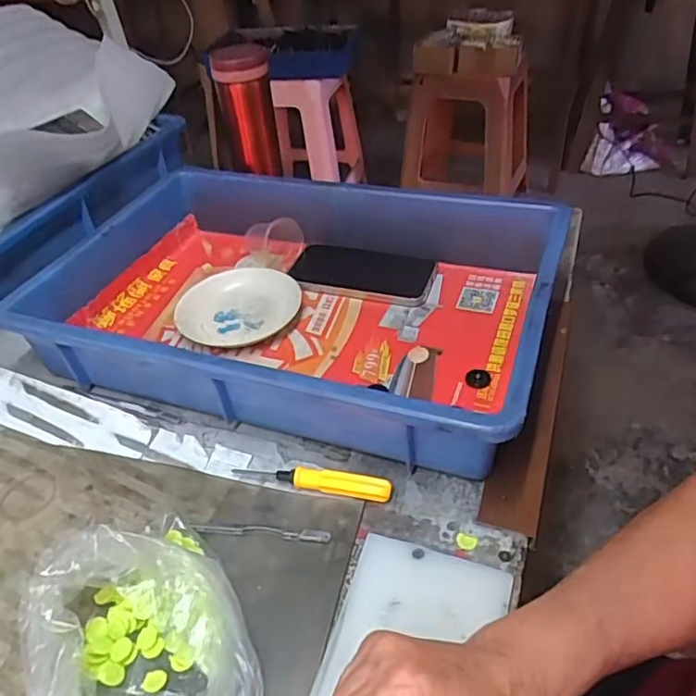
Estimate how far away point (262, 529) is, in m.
0.406
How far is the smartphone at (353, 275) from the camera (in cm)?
62.9
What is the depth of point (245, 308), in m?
0.589
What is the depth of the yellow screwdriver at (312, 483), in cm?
43.1
